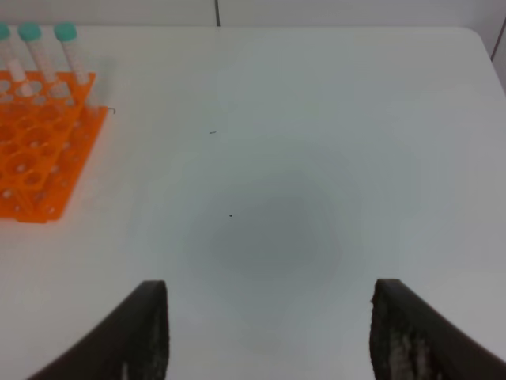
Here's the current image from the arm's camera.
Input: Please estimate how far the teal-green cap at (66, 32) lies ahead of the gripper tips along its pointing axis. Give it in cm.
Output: 40.3 cm
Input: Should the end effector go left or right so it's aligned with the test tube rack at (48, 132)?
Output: left
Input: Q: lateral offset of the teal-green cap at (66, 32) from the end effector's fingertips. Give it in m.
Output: left: 0.174 m
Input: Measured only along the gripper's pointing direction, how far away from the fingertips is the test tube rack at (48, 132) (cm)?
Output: 35.2 cm
